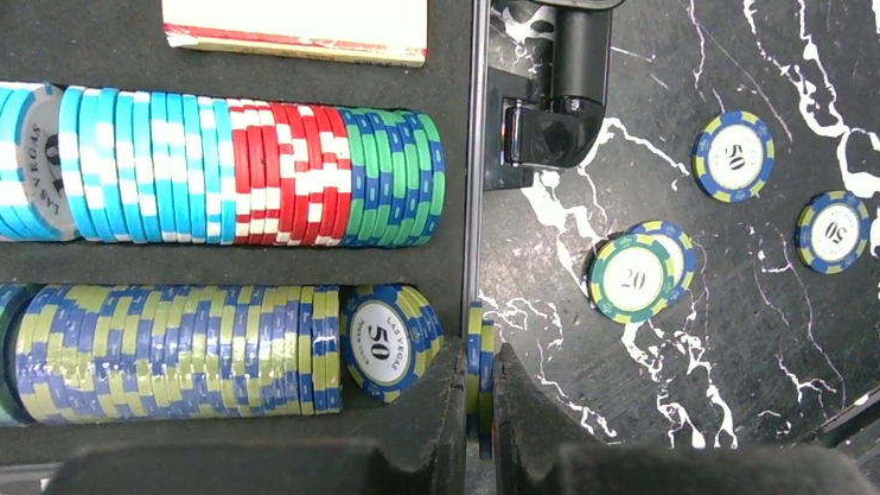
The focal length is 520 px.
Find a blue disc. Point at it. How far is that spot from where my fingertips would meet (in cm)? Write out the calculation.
Where the fingertips would meet: at (479, 350), depth ≈ 14.9 cm
Blue disc: at (125, 100), depth ≈ 12.5 cm
Ahead = object depth - fingertip depth = 12.5 - 14.9 = -2.4 cm
Right of the fingertips ≈ -8.7 cm
Down from the fingertips ≈ -6.4 cm
Straight-line distance = √(ahead² + right² + down²) = √((-2.4)² + (-8.7)² + (-6.4)²) = 11.1 cm
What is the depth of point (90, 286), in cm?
13.7
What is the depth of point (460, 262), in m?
0.160
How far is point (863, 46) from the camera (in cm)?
23.4
